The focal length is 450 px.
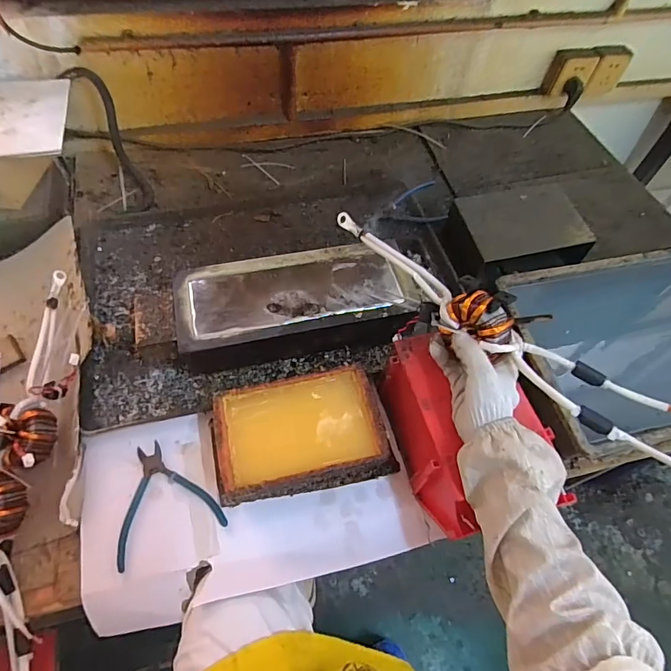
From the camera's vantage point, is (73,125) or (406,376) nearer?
(406,376)

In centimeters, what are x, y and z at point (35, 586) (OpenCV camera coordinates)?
(-35.0, 29.3, 52.2)

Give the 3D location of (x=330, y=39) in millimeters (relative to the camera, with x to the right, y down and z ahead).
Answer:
(-10, -564, 853)

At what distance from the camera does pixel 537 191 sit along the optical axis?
0.803 m

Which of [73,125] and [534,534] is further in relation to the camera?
[73,125]

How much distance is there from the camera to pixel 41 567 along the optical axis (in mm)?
532

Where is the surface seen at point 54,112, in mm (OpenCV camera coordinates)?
(-460, -365, 731)

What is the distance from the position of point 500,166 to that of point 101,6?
813 mm

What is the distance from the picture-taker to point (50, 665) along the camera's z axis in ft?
1.682

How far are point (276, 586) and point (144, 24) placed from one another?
2.957 ft

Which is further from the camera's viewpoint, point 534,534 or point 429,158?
point 429,158

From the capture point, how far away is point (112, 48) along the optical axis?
0.778 metres

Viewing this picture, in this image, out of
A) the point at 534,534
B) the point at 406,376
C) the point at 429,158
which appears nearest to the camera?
the point at 534,534

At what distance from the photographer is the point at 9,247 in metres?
0.752

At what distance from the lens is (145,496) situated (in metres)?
0.560

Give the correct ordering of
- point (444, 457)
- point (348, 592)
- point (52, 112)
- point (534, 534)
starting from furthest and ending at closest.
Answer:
1. point (348, 592)
2. point (52, 112)
3. point (444, 457)
4. point (534, 534)

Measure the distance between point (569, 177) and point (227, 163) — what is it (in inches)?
28.00

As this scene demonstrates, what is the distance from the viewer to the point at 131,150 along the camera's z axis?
0.907m

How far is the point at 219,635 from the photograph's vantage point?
0.463 meters

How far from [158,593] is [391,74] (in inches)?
39.60

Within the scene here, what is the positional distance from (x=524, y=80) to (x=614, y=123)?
38.8 centimetres

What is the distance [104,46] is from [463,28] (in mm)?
678

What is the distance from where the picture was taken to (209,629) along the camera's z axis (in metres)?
0.468
